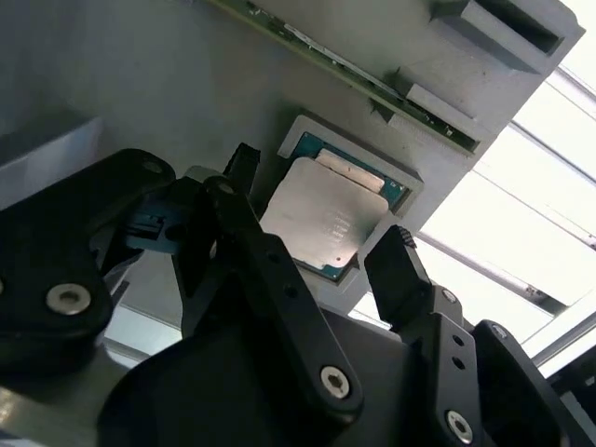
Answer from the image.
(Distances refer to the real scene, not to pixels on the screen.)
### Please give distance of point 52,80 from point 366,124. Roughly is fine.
5 inches

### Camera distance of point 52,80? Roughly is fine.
5 inches

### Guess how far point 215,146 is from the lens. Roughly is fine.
6 inches

